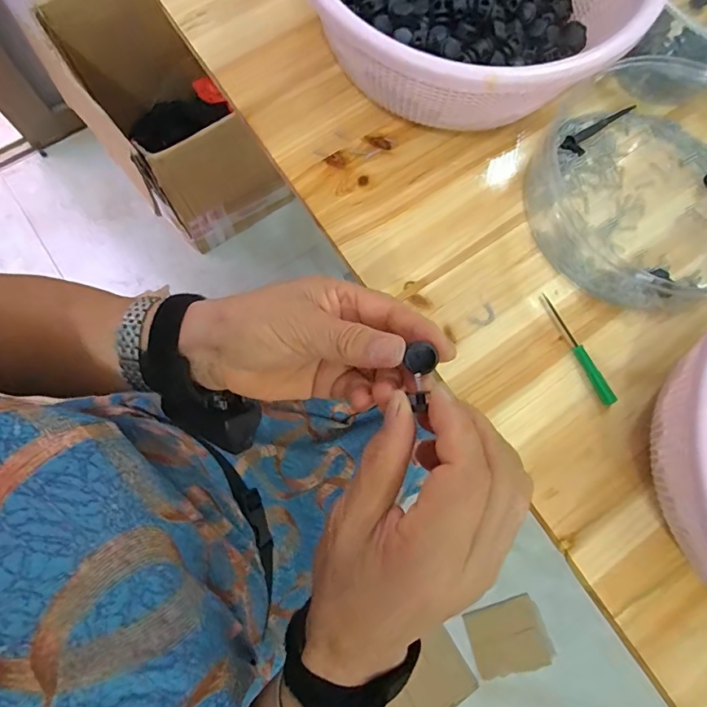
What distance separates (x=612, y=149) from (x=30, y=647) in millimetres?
506

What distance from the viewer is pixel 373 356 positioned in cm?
23.0

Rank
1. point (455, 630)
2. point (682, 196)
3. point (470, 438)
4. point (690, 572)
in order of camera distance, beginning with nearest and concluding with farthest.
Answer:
1. point (470, 438)
2. point (690, 572)
3. point (682, 196)
4. point (455, 630)

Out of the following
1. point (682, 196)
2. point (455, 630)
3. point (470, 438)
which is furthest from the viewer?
point (455, 630)

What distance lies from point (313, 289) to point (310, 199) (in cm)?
15.7

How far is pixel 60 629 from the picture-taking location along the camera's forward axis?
0.180m

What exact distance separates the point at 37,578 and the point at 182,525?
101 millimetres

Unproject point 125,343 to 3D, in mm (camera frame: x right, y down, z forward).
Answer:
(-137, -6, 275)

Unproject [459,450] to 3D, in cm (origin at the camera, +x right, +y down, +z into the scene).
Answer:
(4.2, 3.8, 18.1)

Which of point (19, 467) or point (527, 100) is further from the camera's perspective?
point (527, 100)

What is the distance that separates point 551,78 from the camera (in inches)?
11.95

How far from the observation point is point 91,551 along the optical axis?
20.6 cm

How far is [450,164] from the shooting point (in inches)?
15.71

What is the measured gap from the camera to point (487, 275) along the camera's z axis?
375 mm

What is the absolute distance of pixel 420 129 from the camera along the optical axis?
405mm

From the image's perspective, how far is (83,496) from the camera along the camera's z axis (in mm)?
212

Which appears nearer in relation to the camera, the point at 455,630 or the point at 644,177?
the point at 644,177

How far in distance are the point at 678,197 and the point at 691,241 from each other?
0.042m

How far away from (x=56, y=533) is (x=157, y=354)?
0.358 ft

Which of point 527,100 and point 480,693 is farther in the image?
point 480,693

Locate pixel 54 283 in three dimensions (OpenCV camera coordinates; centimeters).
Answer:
(-20.8, -4.9, 31.9)

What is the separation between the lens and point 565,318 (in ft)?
1.213

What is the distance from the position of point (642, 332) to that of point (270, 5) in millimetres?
442
